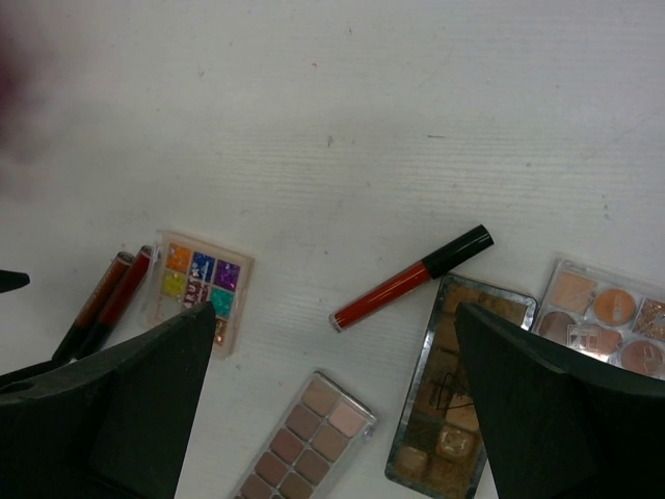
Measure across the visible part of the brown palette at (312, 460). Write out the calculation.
Physical span ≈ 4.8 cm
Edge pixels: (273, 433), (335, 476)
Apparent span = √((335 - 273)² + (476 - 433)²) = 75 px
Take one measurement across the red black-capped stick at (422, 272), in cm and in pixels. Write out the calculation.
Physical span ≈ 10.3 cm
Edge pixels: (332, 325), (489, 234)
Apparent span = √((489 - 332)² + (325 - 234)²) = 181 px
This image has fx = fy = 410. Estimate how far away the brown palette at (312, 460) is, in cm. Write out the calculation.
Distance = focal length · physical span / apparent span = 410 · 4.8 / 75 = 26.2 cm
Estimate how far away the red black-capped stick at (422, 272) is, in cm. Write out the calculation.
Distance = focal length · physical span / apparent span = 410 · 10.3 / 181 = 23.3 cm
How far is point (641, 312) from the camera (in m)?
0.20
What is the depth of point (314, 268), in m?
0.26
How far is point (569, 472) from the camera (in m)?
0.08
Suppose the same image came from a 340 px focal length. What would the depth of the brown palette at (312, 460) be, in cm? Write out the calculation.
Distance = focal length · physical span / apparent span = 340 · 4.8 / 75 = 21.8 cm
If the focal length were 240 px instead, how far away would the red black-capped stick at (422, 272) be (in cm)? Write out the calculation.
Distance = focal length · physical span / apparent span = 240 · 10.3 / 181 = 13.7 cm
